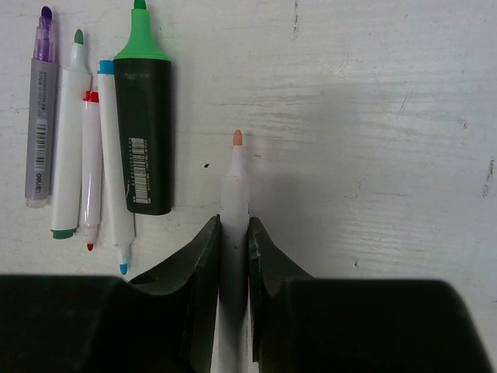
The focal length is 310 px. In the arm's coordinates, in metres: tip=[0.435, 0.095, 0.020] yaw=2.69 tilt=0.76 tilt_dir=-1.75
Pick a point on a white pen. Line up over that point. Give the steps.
White pen: pixel (76, 78)
Going straight down, the gripper lands at: (238, 222)
Error right in the image ≈ -0.080 m
Error up in the image ≈ 0.071 m
Image right, in the arm's axes = (cos(yaw), sin(yaw)) = (cos(2.69), sin(2.69)) = (-0.900, 0.436)
Image up, in the arm's axes = (-sin(yaw), cos(yaw)) = (-0.436, -0.900)
Move = error right · image right + error up · image up = -0.080 · (-0.900, 0.436) + 0.071 · (-0.436, -0.900) = (0.041, -0.099) m
Goal = tip + move = (0.435, 0.095) + (0.041, -0.099) = (0.476, -0.004) m
Length of the move = √(0.041² + (-0.099)²) = 0.107 m
Lined up to begin with (within 0.02 m)? 0.107 ≥ 0.02, so no
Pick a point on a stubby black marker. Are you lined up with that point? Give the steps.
Stubby black marker: pixel (142, 67)
Going straight down, the gripper lands at: (238, 222)
Error right in the image ≈ -0.038 m
Error up in the image ≈ 0.072 m
Image right, in the arm's axes = (cos(yaw), sin(yaw)) = (cos(2.69), sin(2.69)) = (-0.900, 0.436)
Image up, in the arm's axes = (-sin(yaw), cos(yaw)) = (-0.436, -0.900)
Move = error right · image right + error up · image up = -0.038 · (-0.900, 0.436) + 0.072 · (-0.436, -0.900) = (0.003, -0.081) m
Goal = tip + move = (0.435, 0.095) + (0.003, -0.081) = (0.438, 0.014) m
Length of the move = √(0.003² + (-0.081)²) = 0.081 m
Lined up (within 0.02 m)? 0.081 ≥ 0.02, so no
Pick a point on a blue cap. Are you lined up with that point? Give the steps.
Blue cap: pixel (106, 64)
Going straight down, the gripper lands at: (238, 222)
Error right in the image ≈ -0.062 m
Error up in the image ≈ 0.077 m
Image right, in the arm's axes = (cos(yaw), sin(yaw)) = (cos(2.69), sin(2.69)) = (-0.900, 0.436)
Image up, in the arm's axes = (-sin(yaw), cos(yaw)) = (-0.436, -0.900)
Move = error right · image right + error up · image up = -0.062 · (-0.900, 0.436) + 0.077 · (-0.436, -0.900) = (0.022, -0.096) m
Goal = tip + move = (0.435, 0.095) + (0.022, -0.096) = (0.457, -0.001) m
Length of the move = √(0.022² + (-0.096)²) = 0.098 m
Lined up (within 0.02 m)? 0.098 ≥ 0.02, so no
